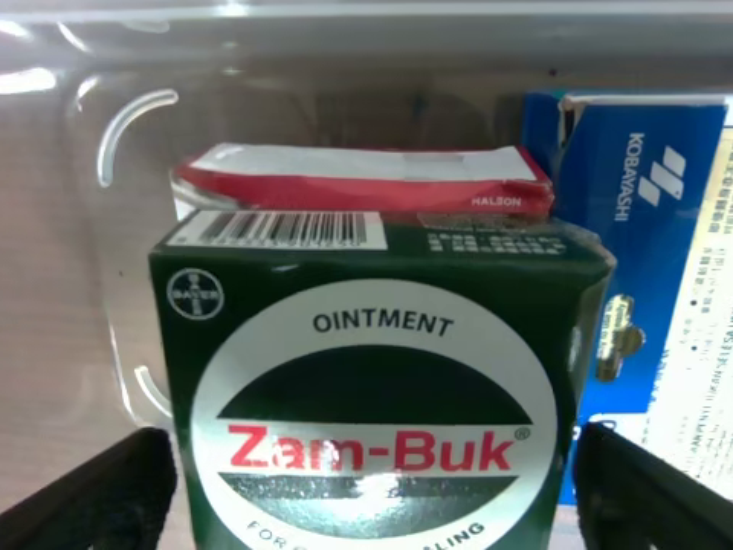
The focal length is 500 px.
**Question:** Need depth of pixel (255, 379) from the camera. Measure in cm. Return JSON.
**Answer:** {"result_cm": 7.3}

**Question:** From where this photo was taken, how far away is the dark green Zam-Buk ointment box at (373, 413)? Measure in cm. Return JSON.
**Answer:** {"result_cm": 7.5}

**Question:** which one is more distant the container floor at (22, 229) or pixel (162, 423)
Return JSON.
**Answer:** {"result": "pixel (162, 423)"}

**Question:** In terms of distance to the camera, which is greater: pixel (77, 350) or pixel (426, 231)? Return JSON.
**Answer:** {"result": "pixel (77, 350)"}

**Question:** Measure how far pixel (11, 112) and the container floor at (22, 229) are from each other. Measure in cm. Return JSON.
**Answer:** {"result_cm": 3.1}

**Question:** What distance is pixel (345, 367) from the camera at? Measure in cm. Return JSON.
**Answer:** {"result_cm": 7.3}

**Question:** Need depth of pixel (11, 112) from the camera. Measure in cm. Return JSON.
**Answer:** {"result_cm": 12.2}

